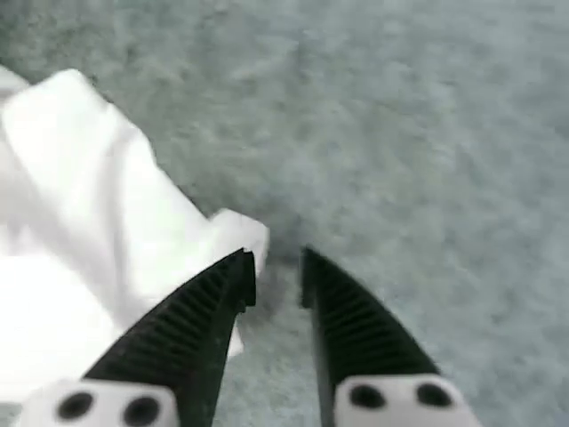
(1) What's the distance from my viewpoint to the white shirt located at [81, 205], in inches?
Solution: 5.5 inches
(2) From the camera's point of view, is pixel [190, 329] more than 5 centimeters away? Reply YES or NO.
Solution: YES
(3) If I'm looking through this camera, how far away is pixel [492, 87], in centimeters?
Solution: 12.4 centimeters
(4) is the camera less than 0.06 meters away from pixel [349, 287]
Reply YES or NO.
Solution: NO
